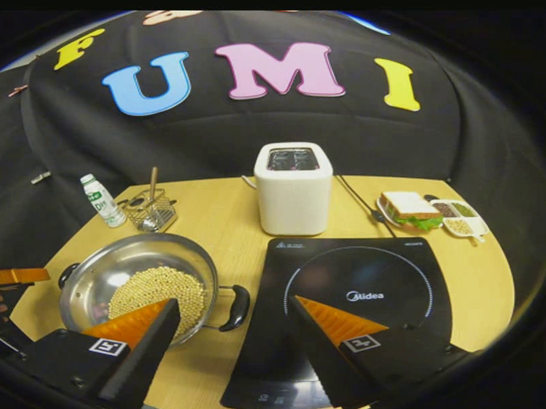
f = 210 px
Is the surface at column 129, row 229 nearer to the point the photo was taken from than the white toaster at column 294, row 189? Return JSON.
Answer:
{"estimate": false}
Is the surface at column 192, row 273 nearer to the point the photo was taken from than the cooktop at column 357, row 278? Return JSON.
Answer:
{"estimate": false}
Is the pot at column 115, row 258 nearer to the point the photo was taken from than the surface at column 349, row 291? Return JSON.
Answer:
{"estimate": false}
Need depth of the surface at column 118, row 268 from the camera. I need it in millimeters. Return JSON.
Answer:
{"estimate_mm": 268}
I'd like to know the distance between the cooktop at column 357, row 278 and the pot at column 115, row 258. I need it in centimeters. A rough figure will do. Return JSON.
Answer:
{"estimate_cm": 40}
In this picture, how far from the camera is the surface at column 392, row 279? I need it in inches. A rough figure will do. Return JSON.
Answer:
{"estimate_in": 9}
